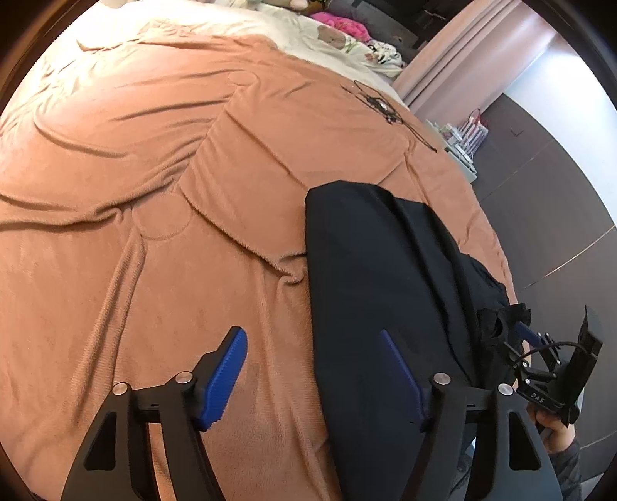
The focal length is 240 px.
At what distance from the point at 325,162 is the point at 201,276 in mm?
218

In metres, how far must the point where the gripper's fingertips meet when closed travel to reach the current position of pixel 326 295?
0.044

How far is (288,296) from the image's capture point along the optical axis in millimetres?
174

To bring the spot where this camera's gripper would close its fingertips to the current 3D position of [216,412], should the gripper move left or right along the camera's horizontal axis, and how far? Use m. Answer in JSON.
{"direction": "left", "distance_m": 0.031}

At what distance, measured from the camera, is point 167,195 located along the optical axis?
6.41 inches

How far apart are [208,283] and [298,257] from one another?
0.075 metres

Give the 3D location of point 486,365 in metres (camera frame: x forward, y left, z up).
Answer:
(0.220, -0.223, -0.123)

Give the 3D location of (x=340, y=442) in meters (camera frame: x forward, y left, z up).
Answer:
(0.126, -0.020, -0.117)

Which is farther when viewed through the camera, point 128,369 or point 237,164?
point 237,164

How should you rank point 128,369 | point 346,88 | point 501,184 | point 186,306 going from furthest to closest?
point 501,184 > point 346,88 > point 186,306 > point 128,369

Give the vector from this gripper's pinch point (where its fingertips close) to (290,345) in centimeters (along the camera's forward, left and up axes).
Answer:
(2.7, 1.3, -1.8)

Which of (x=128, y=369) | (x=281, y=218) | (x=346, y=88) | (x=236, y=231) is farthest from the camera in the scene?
(x=346, y=88)

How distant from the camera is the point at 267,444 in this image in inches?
4.52

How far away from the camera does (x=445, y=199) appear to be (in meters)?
0.462

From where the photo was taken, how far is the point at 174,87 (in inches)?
9.18

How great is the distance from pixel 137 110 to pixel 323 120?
0.952ft

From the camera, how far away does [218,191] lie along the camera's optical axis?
187 millimetres

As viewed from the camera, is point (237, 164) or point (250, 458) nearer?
point (250, 458)

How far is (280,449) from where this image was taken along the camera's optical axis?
0.116 meters

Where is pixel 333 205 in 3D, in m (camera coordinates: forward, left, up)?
(0.210, -0.021, 0.057)

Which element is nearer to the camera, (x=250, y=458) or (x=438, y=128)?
(x=250, y=458)

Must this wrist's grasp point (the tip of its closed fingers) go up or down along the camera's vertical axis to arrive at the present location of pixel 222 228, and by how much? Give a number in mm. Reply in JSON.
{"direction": "up", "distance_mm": 65}

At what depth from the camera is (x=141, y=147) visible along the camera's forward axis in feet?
0.550

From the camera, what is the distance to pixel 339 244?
0.192m

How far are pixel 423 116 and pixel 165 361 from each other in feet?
5.825

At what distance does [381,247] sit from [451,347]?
0.135 metres

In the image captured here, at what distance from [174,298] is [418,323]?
19.5 cm
